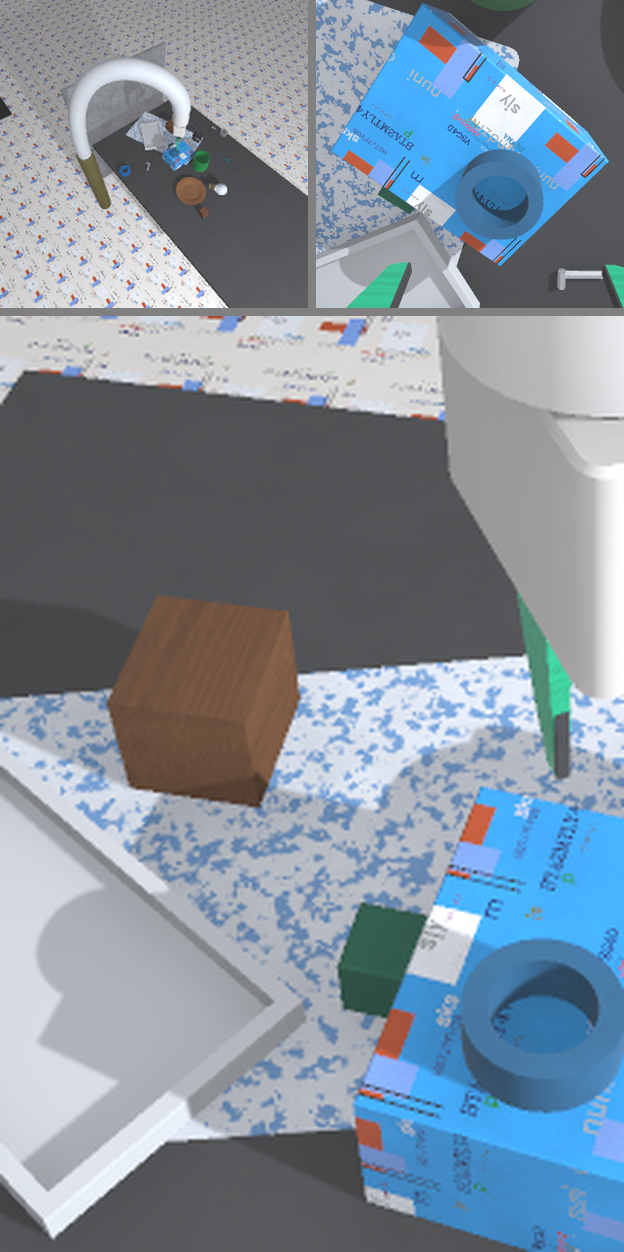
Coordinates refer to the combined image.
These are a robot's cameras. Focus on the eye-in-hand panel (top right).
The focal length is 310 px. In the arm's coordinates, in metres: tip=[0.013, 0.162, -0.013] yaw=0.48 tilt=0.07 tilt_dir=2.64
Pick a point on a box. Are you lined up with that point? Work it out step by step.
Box: at (459, 121)
Where the gripper would land: (512, 178)
Offset right in the picture: about -0.030 m
Offset up in the picture: about 0.025 m
Picture right, in the arm's axes = (cos(yaw), sin(yaw)) = (cos(0.48), sin(0.48)) = (0.887, 0.462)
Picture up, in the arm's axes = (-sin(yaw), cos(yaw)) = (-0.462, 0.887)
Move = offset right * picture right + offset up * picture up = -0.030 * (0.887, 0.462) + 0.025 * (-0.462, 0.887) = (-0.038, 0.008) m
Target = tip + move = (0.013, 0.162) + (-0.038, 0.008) = (-0.025, 0.170) m
Length of the move = sqrt((-0.038)^2 + 0.008^2) = 0.039 m
Lined up (within 0.02 m)? 0.039 >= 0.02, so no
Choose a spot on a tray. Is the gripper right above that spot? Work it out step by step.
Tray: at (357, 270)
Where the gripper would land: (512, 178)
Offset right in the picture: about -0.147 m
Offset up in the picture: about -0.135 m
Picture right, in the arm's axes = (cos(yaw), sin(yaw)) = (cos(0.48), sin(0.48)) = (0.887, 0.462)
Picture up, in the arm's axes = (-sin(yaw), cos(yaw)) = (-0.462, 0.887)
Move = offset right * picture right + offset up * picture up = -0.147 * (0.887, 0.462) + (-0.135) * (-0.462, 0.887) = (-0.068, -0.188) m
Target = tip + move = (0.013, 0.162) + (-0.068, -0.188) = (-0.055, -0.026) m
Length of the move = sqrt((-0.068)^2 + (-0.188)^2) = 0.200 m
Lined up (within 0.02 m)? 0.200 >= 0.02, so no
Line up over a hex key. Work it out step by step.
Hex key: at (576, 275)
Where the gripper would land: (512, 178)
Offset right in the picture: about 0.057 m
Offset up in the picture: about -0.129 m
Picture right, in the arm's axes = (cos(yaw), sin(yaw)) = (cos(0.48), sin(0.48)) = (0.887, 0.462)
Picture up, in the arm's axes = (-sin(yaw), cos(yaw)) = (-0.462, 0.887)
Move = offset right * picture right + offset up * picture up = 0.057 * (0.887, 0.462) + (-0.129) * (-0.462, 0.887) = (0.110, -0.088) m
Target = tip + move = (0.013, 0.162) + (0.110, -0.088) = (0.123, 0.074) m
Length of the move = sqrt(0.110^2 + (-0.088)^2) = 0.141 m
Lined up to begin with (within 0.02 m)? 0.141 >= 0.02, so no
